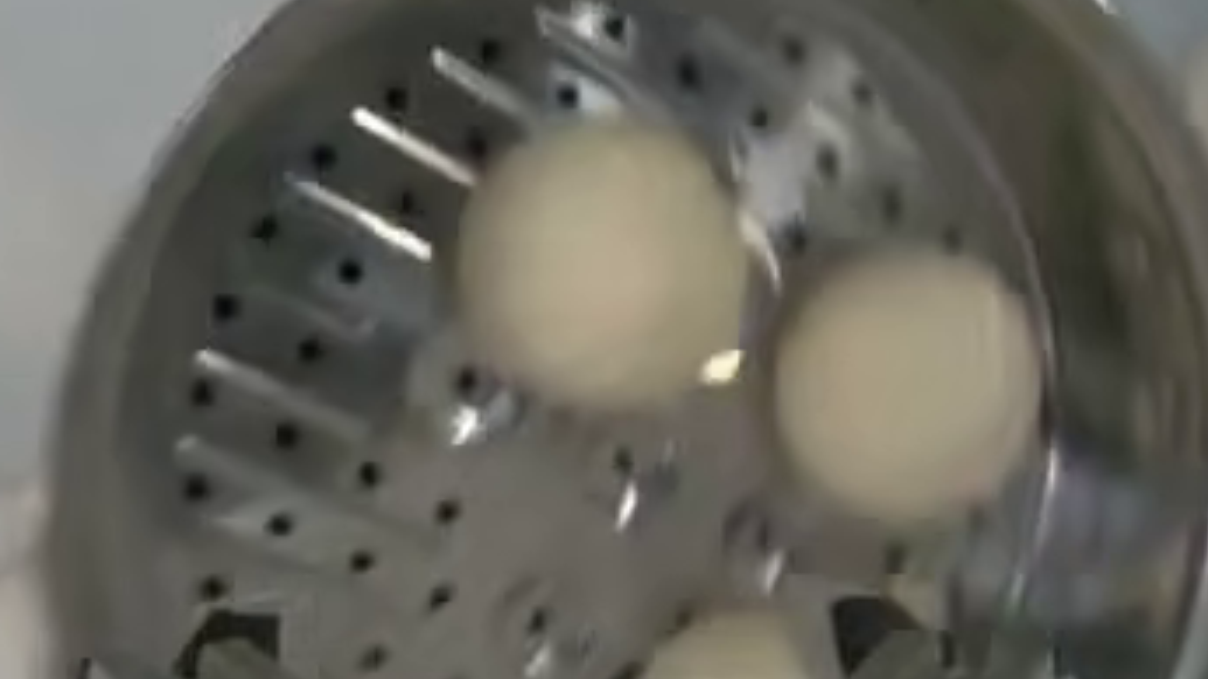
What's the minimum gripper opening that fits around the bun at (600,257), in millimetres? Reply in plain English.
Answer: A grasp on the bun at (600,257) requires a jaw opening of about 75 mm.
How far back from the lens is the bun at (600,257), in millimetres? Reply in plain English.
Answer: In this image, the depth of the bun at (600,257) is roughly 281 mm.
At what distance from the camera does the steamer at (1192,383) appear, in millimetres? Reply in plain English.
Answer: Measured from the camera, the steamer at (1192,383) is 306 mm away.
